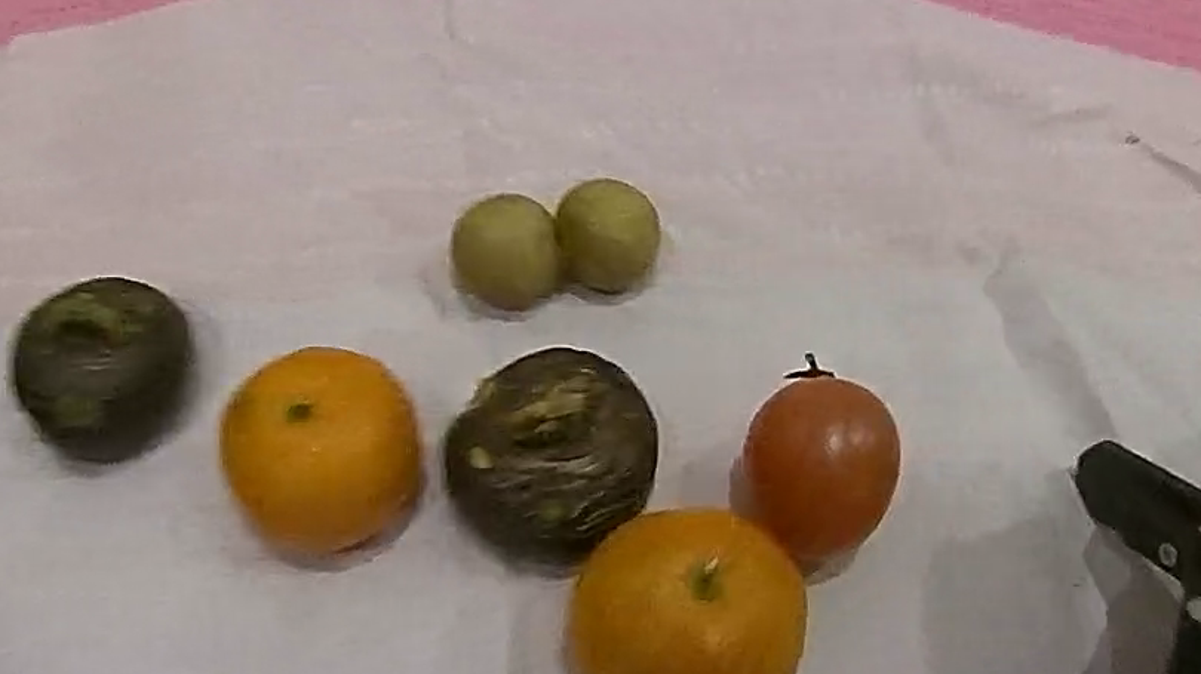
Question: Does the green fruit near (604,221) have a width larger than 0.01m?
Answer: yes

Question: Say the depth of the green fruit near (604,221). Give it in m. No need to be exact. Use a full sentence.
Answer: Looking through the camera, the green fruit near (604,221) is about 0.19m away.

Question: I want to know how far the dark fruit near (555,448) is from the camera. Give it in m. No need to be exact. Use a full sentence.
Answer: The picture puts the dark fruit near (555,448) at a depth of 0.16m.

Question: How far are the green fruit near (604,221) and the dark fruit near (555,448) from each other? Give it in m. No need to be exact. Use a full sentence.
Answer: In the real scene, the green fruit near (604,221) and the dark fruit near (555,448) are separated by 0.06m, point to point.

